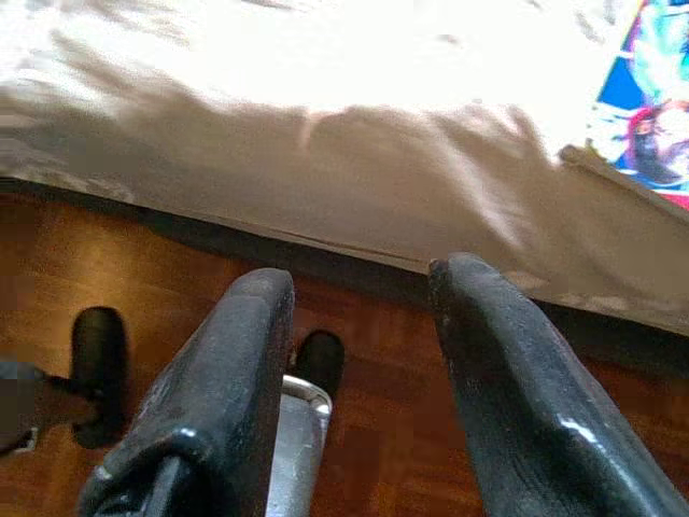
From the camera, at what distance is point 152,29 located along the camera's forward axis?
286 mm

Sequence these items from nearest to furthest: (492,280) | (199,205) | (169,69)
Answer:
(492,280) → (169,69) → (199,205)

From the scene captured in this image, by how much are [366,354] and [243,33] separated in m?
0.523

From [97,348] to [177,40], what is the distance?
1.722ft

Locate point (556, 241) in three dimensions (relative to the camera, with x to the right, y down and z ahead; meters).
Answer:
(0.175, -0.011, 0.348)

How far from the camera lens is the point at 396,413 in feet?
2.260

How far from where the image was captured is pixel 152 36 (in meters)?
0.286

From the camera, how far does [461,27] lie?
29.4 centimetres

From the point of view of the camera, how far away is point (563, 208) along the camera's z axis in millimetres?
331

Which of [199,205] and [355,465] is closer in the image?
[199,205]

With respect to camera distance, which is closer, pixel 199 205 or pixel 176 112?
pixel 176 112

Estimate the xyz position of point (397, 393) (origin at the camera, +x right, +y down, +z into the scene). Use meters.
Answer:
(0.091, 0.222, 0.692)

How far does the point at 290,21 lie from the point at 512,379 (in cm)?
29.6

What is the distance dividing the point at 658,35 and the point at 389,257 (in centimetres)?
25.2

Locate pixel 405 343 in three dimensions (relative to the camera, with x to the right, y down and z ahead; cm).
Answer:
(10.4, 14.3, 70.0)

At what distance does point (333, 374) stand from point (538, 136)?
0.464 m

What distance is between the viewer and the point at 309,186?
1.112ft

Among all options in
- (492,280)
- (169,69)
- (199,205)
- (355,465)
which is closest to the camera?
(492,280)

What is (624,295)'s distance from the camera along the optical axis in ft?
1.215

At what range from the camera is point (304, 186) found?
1.114 feet

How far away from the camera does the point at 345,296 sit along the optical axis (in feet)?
2.314

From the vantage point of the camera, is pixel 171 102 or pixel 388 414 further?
pixel 388 414

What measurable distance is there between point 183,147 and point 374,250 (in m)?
0.174
